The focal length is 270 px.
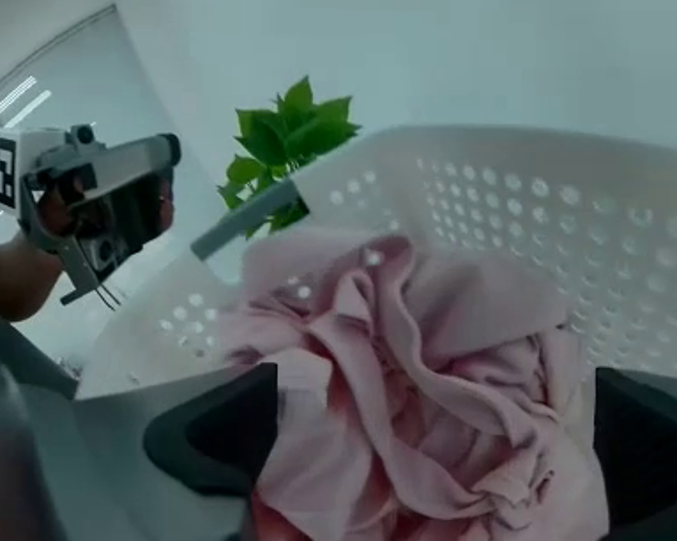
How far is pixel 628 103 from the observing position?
0.192m

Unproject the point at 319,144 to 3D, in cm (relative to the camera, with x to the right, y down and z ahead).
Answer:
(-4.0, -20.2, 41.6)

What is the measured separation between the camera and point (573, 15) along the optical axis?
0.173 metres

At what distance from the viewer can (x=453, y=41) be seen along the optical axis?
14.00 inches

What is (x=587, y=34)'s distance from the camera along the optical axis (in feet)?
0.581

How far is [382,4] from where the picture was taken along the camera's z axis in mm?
401

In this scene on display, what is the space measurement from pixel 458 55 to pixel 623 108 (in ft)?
1.033

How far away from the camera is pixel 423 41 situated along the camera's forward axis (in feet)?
1.322

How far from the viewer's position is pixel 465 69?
379 millimetres

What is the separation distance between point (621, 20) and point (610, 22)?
0.016 m

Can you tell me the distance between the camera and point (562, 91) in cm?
26.6

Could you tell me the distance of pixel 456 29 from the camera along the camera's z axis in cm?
33.2

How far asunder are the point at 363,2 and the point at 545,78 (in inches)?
17.15

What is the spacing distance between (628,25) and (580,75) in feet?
0.357

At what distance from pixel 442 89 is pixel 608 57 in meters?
0.330

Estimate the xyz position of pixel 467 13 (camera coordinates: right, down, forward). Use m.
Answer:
(0.187, -0.442, 0.295)

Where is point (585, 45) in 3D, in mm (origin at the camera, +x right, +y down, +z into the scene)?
(332, -329, 190)
